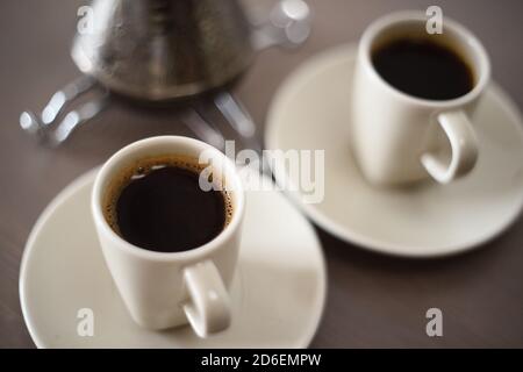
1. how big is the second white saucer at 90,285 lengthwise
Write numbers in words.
thirteen centimetres
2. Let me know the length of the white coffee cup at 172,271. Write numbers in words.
eight centimetres
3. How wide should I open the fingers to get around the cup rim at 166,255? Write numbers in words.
six centimetres
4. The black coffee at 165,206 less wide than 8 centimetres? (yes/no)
yes
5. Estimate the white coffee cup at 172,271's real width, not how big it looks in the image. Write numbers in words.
five centimetres
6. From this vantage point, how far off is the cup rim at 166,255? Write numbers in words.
thirty-seven centimetres
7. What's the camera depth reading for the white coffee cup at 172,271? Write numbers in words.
thirty-seven centimetres
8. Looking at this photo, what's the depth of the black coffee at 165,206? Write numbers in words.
forty-one centimetres
